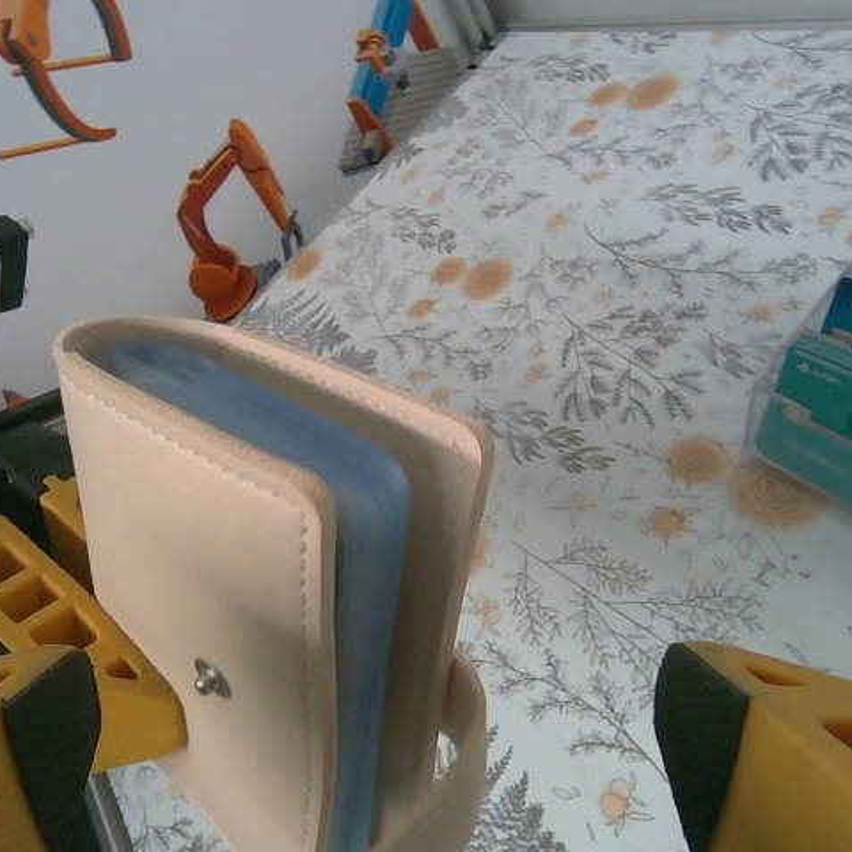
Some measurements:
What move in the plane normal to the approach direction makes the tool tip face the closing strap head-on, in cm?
right by 1.1 centimetres, then down by 4.4 centimetres
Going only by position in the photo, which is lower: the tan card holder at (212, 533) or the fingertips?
the fingertips
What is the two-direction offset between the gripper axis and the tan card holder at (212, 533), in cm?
left by 2.5 centimetres, then up by 1.0 centimetres
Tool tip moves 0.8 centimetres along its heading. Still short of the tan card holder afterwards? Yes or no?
yes
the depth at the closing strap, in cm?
about 12.1 centimetres
